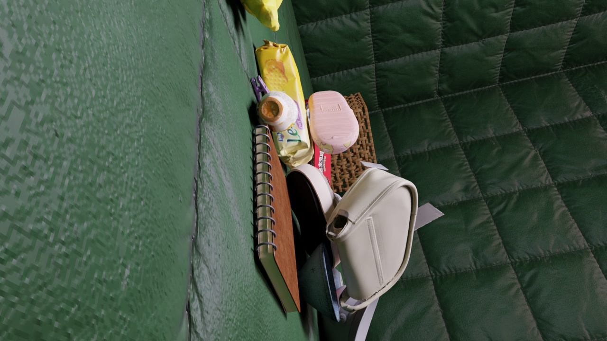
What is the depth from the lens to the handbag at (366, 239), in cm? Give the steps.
Opposite edges: (375, 167), (352, 311)
Real size across the view ≈ 26.4 cm
Apparent size = √((375 - 352)² + (311 - 167)²) = 146 px
Focal length ≈ 440 px
Depth = focal length · real size / apparent size = 440 · 26.4 / 146 = 79.6 cm
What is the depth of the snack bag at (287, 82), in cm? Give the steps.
Opposite edges: (268, 40), (296, 166)
Real size across the view ≈ 25.3 cm
Apparent size = √((296 - 268)² + (166 - 40)²) = 129 px
Depth = focal length · real size / apparent size = 440 · 25.3 / 129 = 86.3 cm
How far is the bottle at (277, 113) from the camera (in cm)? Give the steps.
Opposite edges: (277, 91), (277, 132)
Real size across the view ≈ 6.3 cm
Apparent size = 132 - 91 = 41 px
Depth = focal length · real size / apparent size = 440 · 6.3 / 41 = 67.6 cm
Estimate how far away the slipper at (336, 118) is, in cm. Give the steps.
Opposite edges: (333, 90), (333, 154)
Real size across the view ≈ 12.7 cm
Apparent size = 154 - 90 = 64 px
Depth = focal length · real size / apparent size = 440 · 12.7 / 64 = 87.3 cm
